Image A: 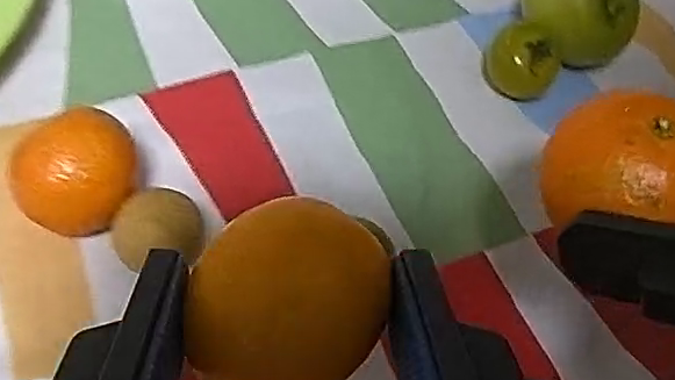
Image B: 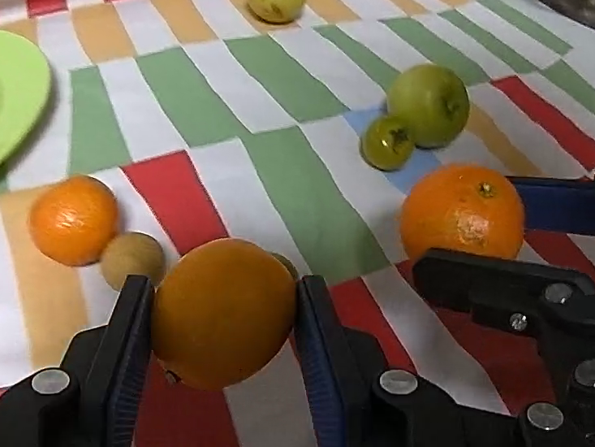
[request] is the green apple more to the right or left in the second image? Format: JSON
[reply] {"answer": "right"}
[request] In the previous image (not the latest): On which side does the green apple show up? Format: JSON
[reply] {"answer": "right"}
